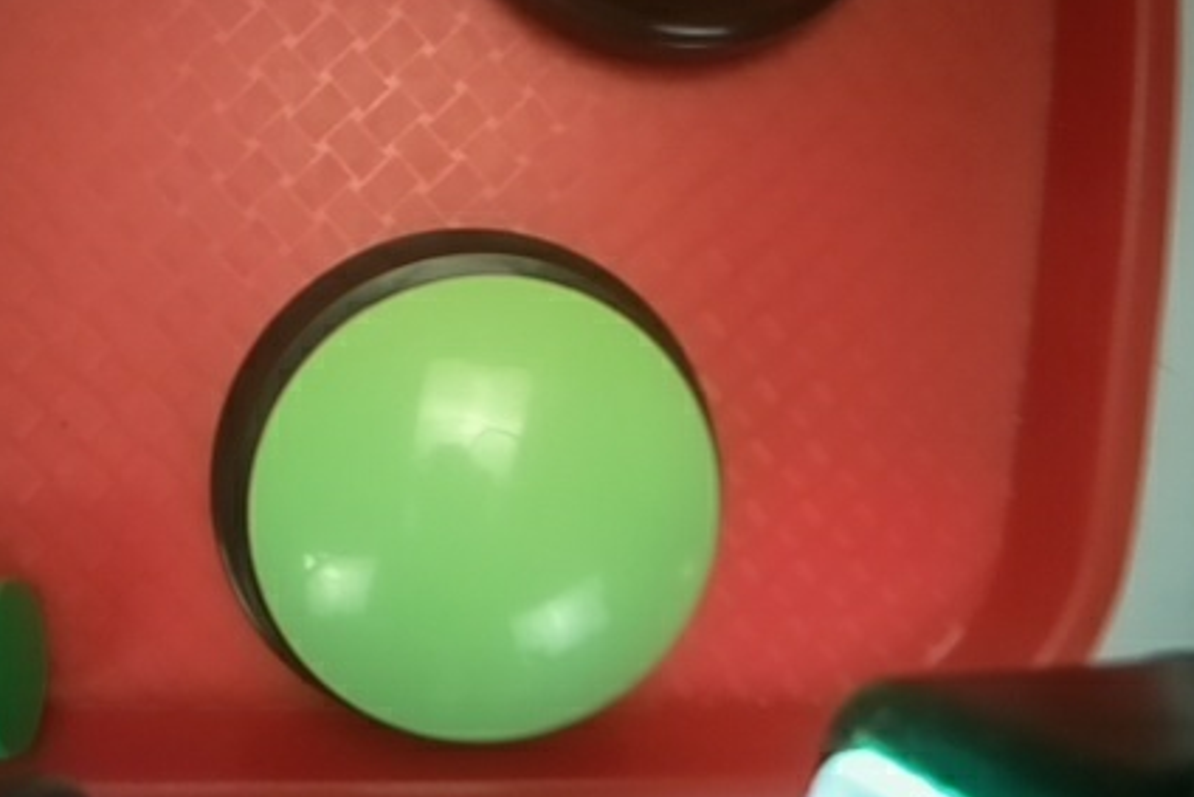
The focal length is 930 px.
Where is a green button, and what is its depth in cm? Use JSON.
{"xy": [485, 508], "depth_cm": 14.0}
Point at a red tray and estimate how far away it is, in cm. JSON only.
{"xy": [49, 88], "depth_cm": 15.6}
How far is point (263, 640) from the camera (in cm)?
17.3
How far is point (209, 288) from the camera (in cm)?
16.4
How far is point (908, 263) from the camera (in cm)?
17.8
